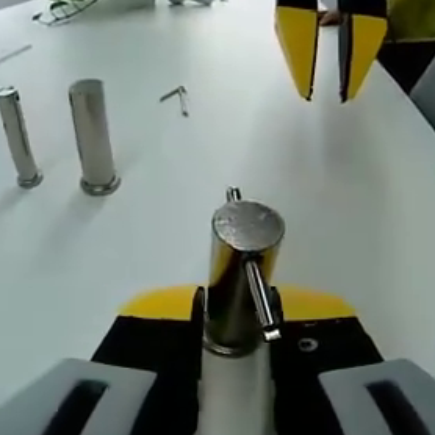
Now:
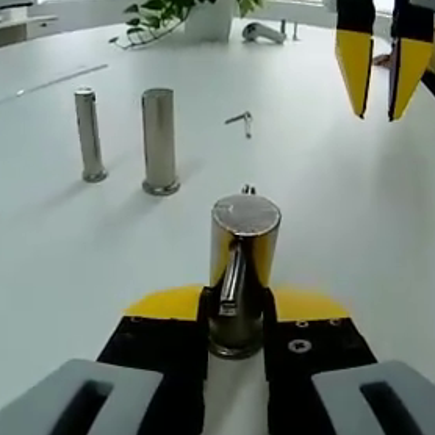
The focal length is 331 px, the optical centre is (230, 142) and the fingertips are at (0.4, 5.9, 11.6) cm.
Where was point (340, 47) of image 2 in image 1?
[281, 26]
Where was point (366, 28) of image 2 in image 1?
[311, 4]
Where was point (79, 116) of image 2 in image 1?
[4, 120]
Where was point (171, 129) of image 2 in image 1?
[104, 121]
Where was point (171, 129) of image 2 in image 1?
[104, 122]
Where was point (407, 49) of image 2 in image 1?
[360, 26]
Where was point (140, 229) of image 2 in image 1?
[84, 233]
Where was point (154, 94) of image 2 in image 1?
[82, 89]
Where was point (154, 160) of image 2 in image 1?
[89, 157]
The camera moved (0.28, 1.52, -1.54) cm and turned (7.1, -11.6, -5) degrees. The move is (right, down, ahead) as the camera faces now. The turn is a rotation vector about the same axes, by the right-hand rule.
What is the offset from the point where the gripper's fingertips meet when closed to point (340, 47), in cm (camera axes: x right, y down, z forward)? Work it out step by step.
Same point in image 1: (281, 26)
Lens distortion: too large to triangulate
Depth ~ 17.2 cm
Right of the camera ~ 6.1 cm
Down from the camera ~ -5.3 cm
Offset = (right, down, depth) - fingertips = (6.1, -5.3, 17.2) - (0.4, 5.9, 11.6) = (5.7, -11.2, 5.6) cm
Between the fingers? no
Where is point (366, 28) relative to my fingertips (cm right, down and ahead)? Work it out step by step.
Same point in image 1: (311, 4)
Lens distortion: too large to triangulate
Depth ~ 16.9 cm
Right of the camera ~ 7.7 cm
Down from the camera ~ -6.4 cm
Offset = (right, down, depth) - fingertips = (7.7, -6.4, 16.9) - (0.4, 5.9, 11.6) = (7.3, -12.3, 5.3) cm
Between the fingers? no
